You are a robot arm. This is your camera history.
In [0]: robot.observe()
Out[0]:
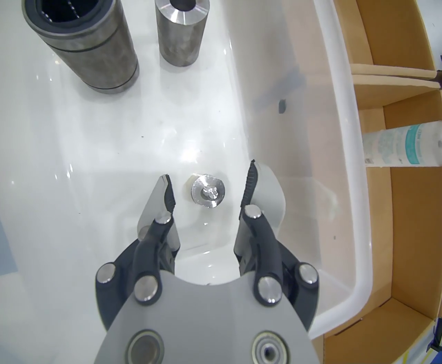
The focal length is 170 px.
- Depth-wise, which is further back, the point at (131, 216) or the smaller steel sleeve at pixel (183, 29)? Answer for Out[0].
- The point at (131, 216), by depth.
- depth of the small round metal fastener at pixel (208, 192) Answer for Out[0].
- 11.8cm.
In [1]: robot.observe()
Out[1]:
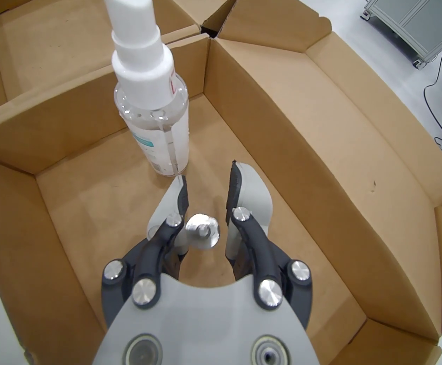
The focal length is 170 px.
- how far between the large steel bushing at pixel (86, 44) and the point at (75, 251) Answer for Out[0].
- I get 15.7cm.
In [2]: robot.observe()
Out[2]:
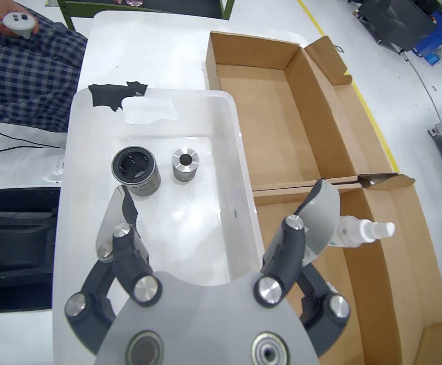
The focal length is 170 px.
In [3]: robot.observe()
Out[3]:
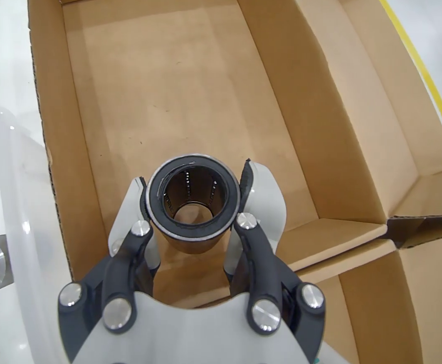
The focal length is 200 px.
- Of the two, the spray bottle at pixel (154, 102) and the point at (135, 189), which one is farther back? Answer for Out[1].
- the point at (135, 189)
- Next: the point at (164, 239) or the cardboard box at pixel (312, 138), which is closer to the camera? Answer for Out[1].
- The point at (164, 239), it seems.
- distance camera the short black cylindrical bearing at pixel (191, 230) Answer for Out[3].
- Looks like 9.7cm.
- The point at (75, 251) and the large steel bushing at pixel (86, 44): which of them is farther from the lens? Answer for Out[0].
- The point at (75, 251) sits farther back.
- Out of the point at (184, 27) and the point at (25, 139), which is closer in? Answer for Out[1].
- The point at (25, 139) is nearer the lens.
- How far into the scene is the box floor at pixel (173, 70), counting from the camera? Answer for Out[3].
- It's roughly 20.3cm from the lens.
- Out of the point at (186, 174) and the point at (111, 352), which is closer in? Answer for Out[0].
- Closer: the point at (111, 352)
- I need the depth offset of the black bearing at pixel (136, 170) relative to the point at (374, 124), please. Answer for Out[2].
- Looks like -120.7cm.
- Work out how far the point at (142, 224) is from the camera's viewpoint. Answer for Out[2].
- It's roughly 24.6cm from the lens.
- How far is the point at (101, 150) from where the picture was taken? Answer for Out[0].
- About 14.4cm from the camera.
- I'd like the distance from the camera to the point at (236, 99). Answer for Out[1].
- Roughly 16.7cm.
